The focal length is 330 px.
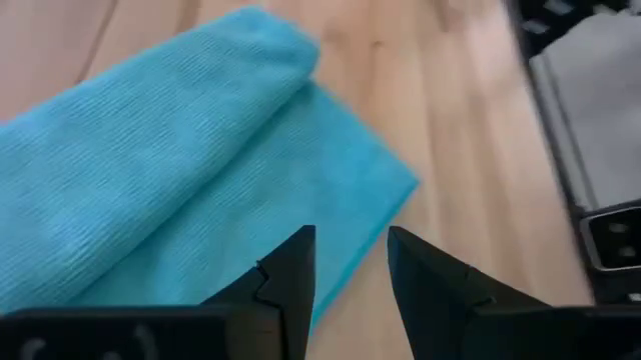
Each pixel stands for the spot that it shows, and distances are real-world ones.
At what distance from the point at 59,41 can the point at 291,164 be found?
5.37 inches

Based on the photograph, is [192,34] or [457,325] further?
[192,34]

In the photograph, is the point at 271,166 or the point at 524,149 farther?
the point at 524,149

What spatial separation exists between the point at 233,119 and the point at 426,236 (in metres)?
0.138

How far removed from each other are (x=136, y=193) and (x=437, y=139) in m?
0.203

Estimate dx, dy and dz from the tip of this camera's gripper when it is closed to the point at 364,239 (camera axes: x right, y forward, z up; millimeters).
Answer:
(13, 77, -13)

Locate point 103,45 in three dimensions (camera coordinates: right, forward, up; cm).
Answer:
(-12.0, 17.5, 7.6)

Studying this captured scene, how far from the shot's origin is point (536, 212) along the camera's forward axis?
0.260 m

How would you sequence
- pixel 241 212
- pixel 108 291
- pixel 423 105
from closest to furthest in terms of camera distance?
pixel 108 291 → pixel 241 212 → pixel 423 105

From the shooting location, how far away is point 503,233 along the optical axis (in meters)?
0.237

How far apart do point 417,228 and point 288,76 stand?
0.405 ft

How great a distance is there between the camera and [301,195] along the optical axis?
18.3 cm

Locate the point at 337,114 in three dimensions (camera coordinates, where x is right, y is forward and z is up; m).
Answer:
(0.009, 0.213, 0.045)

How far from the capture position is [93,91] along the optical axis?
0.148 meters

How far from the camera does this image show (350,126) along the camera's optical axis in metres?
0.214

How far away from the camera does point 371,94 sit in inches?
9.42

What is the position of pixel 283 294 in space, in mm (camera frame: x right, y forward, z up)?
(-8, 62, -21)

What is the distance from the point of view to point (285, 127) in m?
0.196

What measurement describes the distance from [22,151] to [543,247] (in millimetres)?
322

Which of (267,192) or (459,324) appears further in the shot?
(267,192)

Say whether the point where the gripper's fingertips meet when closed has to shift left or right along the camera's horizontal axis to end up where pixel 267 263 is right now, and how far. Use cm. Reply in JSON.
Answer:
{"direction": "left", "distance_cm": 2.3}

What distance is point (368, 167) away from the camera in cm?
20.6

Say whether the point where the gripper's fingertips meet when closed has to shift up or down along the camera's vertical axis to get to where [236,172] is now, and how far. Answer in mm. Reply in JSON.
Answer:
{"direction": "up", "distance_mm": 25}

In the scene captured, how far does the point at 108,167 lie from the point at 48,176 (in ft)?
0.072

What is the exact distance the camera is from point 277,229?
173mm

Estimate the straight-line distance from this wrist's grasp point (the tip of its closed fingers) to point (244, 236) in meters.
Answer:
0.077

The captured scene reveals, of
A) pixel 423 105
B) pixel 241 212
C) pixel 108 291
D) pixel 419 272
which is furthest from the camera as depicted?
pixel 423 105
